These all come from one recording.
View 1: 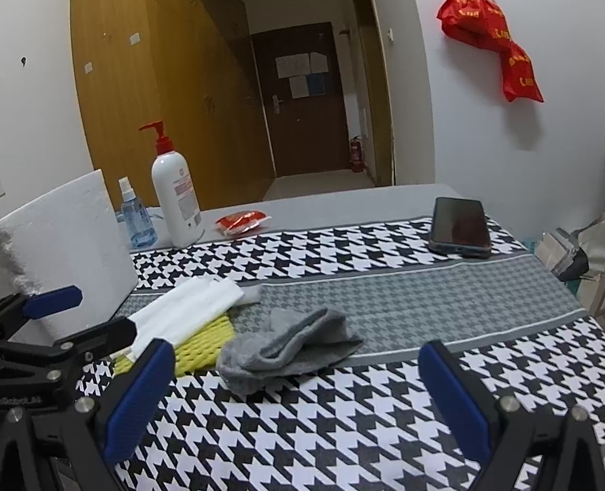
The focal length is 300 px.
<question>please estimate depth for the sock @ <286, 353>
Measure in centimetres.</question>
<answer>16.9 centimeters.</answer>
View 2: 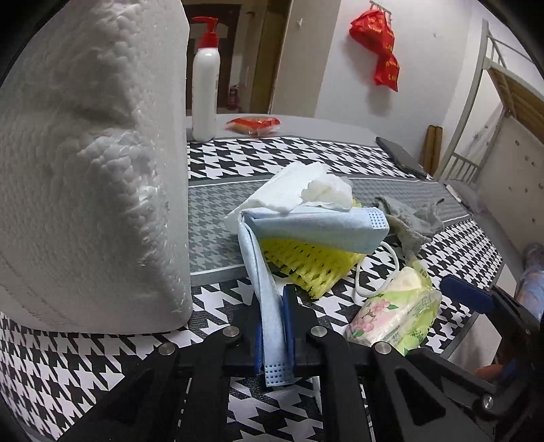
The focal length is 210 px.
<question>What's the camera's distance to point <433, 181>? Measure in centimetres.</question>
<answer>35.6 centimeters.</answer>
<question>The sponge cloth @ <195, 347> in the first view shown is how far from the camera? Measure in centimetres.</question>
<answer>21.2 centimeters.</answer>
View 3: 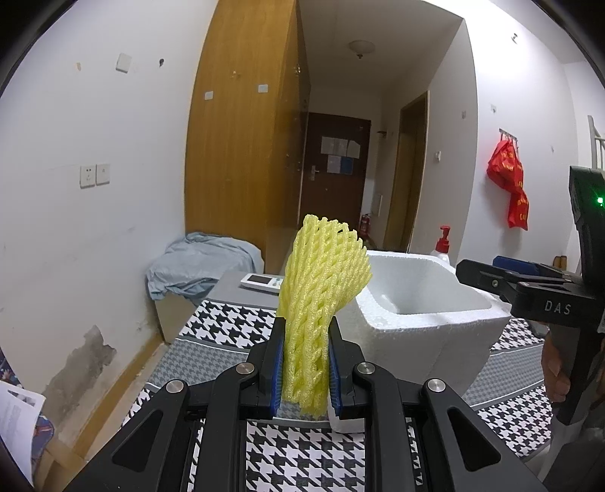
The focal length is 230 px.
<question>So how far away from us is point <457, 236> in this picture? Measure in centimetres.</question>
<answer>132.0 centimeters.</answer>
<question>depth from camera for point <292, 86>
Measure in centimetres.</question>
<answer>148.5 centimeters.</answer>
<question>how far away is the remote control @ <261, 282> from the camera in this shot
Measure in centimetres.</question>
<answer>50.9 centimeters.</answer>
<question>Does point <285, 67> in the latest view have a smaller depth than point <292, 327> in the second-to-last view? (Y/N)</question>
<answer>N.</answer>
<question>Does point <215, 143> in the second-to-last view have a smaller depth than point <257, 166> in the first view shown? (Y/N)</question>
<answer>Y.</answer>
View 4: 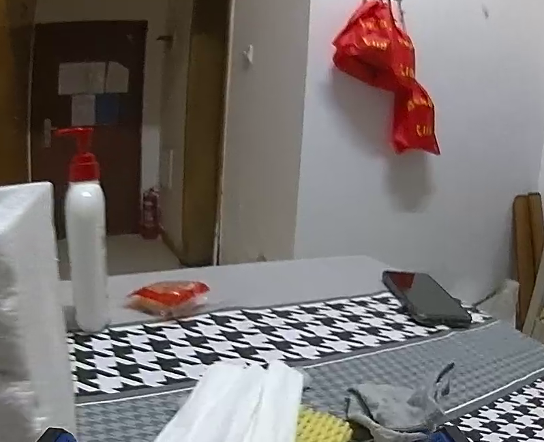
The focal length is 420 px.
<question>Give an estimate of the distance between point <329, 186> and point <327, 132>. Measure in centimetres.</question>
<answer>19.8 centimeters.</answer>
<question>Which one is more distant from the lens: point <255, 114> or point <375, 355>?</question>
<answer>Point <255, 114>.</answer>
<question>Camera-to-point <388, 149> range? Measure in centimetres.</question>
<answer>160.8 centimeters.</answer>
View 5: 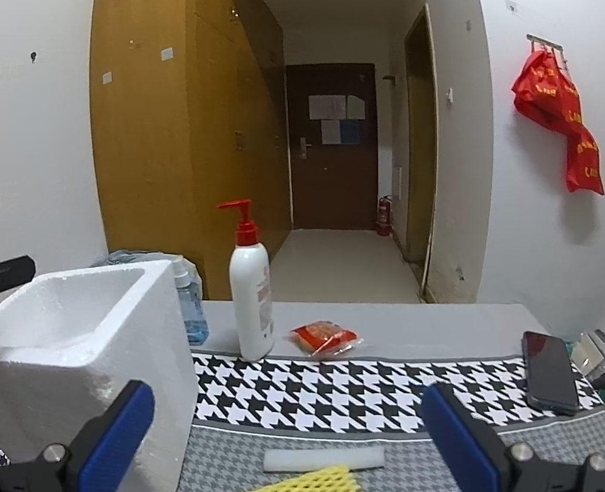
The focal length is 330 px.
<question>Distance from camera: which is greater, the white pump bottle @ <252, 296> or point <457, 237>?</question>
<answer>Point <457, 237>.</answer>
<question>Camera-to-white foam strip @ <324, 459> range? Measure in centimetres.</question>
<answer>23.3 centimeters.</answer>
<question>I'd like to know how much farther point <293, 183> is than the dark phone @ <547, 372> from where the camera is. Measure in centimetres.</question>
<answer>358.2 centimeters.</answer>
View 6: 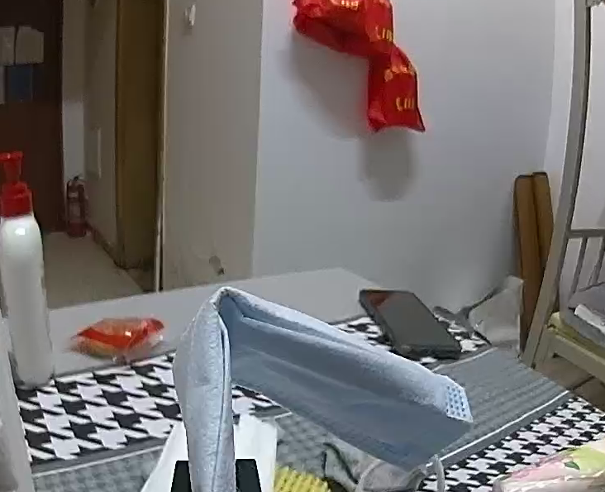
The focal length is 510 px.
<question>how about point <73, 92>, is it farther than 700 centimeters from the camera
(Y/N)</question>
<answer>N.</answer>
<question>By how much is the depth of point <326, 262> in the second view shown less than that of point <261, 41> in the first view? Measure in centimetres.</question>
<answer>298.1 centimeters.</answer>
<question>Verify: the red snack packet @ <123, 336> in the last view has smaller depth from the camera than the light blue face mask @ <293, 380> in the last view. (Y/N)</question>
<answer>N.</answer>
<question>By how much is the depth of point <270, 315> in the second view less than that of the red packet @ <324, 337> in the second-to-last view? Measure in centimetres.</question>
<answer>31.1 centimeters.</answer>
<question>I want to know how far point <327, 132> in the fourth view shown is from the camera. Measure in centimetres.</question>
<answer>148.3 centimeters.</answer>
